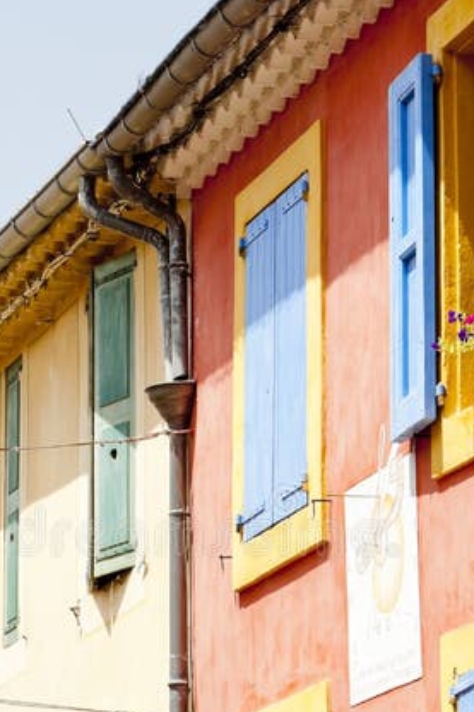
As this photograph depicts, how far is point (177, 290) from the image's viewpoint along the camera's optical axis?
13488 millimetres

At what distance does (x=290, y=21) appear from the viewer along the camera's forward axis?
12.0 metres

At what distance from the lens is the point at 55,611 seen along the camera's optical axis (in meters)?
14.9

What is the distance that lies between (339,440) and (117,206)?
2679 millimetres

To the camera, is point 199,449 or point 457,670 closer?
point 457,670

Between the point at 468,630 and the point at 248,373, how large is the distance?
8.80 feet

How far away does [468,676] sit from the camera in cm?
1017

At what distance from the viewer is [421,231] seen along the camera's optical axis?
35.2 feet

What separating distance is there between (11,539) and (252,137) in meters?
3.53

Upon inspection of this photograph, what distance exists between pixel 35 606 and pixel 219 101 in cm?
347

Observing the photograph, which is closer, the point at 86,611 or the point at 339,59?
the point at 339,59

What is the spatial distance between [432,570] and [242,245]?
8.73 feet

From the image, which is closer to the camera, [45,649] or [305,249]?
[305,249]

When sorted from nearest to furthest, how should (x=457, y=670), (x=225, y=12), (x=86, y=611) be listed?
1. (x=457, y=670)
2. (x=225, y=12)
3. (x=86, y=611)

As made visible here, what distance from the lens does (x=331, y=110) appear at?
39.6ft

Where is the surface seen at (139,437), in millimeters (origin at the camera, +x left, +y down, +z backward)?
(456, 380, -13949)

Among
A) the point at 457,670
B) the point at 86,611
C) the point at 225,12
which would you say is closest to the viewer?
the point at 457,670

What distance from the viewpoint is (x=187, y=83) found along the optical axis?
1288cm

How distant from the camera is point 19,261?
15.0 m

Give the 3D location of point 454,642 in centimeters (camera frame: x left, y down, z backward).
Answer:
(-76, 100, -1036)

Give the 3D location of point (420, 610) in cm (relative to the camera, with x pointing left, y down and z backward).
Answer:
(-66, 92, -1073)

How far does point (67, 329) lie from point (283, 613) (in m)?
3.35

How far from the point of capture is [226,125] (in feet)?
42.7
